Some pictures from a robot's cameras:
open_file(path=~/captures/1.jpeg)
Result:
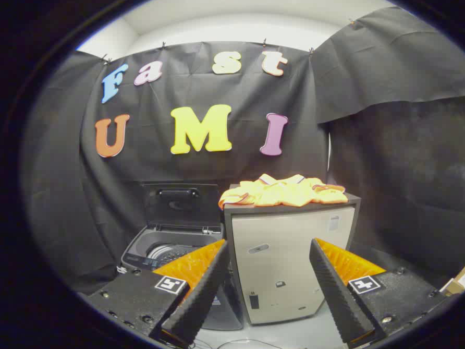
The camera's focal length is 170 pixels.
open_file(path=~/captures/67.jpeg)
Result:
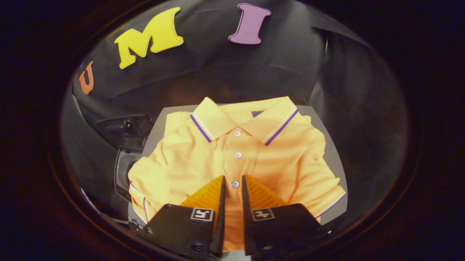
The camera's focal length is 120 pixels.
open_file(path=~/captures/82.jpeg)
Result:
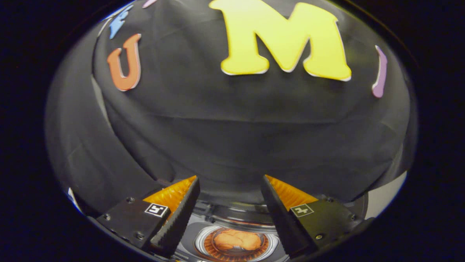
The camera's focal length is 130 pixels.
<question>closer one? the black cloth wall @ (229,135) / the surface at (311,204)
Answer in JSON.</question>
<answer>{"answer": "surface at (311,204)"}</answer>
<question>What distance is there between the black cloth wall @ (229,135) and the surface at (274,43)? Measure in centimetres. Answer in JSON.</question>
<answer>{"answer_cm": 36}</answer>
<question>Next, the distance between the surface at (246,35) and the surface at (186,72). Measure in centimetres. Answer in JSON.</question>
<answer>{"answer_cm": 21}</answer>
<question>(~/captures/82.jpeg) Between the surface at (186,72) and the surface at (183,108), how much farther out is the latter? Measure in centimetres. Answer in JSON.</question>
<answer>{"answer_cm": 10}</answer>
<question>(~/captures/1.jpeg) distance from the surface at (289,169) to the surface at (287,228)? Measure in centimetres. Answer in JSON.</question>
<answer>{"answer_cm": 65}</answer>
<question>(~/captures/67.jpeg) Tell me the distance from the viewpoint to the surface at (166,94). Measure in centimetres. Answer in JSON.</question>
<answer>{"answer_cm": 50}</answer>
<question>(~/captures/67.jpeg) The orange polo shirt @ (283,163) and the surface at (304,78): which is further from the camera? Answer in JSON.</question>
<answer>{"answer": "surface at (304,78)"}</answer>
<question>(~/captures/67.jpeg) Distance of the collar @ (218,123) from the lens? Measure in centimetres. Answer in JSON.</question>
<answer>{"answer_cm": 15}</answer>
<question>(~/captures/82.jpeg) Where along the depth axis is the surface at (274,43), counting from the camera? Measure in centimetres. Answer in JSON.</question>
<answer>{"answer_cm": 22}</answer>
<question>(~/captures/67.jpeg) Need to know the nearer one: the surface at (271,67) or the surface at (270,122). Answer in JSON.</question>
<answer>{"answer": "surface at (270,122)"}</answer>
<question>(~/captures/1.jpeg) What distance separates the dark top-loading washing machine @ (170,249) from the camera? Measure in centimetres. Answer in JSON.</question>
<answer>{"answer_cm": 66}</answer>
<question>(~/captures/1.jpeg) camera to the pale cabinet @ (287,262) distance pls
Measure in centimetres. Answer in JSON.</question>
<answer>{"answer_cm": 44}</answer>
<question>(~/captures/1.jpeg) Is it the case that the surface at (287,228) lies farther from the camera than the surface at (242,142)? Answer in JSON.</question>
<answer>{"answer": false}</answer>
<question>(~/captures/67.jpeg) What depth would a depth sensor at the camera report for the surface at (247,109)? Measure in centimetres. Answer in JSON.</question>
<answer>{"answer_cm": 18}</answer>
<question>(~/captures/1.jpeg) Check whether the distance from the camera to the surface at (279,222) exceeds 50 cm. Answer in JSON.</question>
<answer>{"answer": false}</answer>
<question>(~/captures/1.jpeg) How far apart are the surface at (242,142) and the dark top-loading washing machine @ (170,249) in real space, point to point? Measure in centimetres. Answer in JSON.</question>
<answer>{"answer_cm": 77}</answer>
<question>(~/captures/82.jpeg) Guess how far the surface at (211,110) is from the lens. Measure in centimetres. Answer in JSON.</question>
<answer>{"answer_cm": 40}</answer>
